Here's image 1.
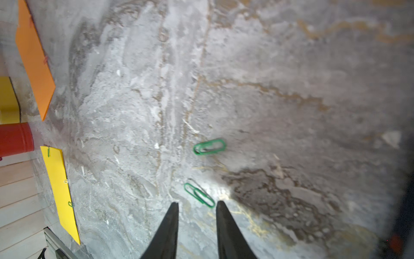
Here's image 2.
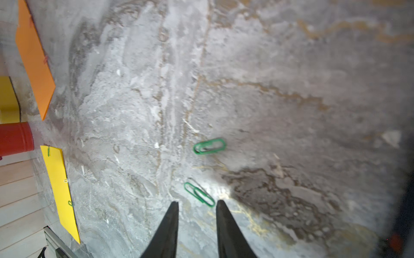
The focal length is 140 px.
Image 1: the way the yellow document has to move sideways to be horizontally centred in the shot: right.
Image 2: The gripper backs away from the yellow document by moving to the right.
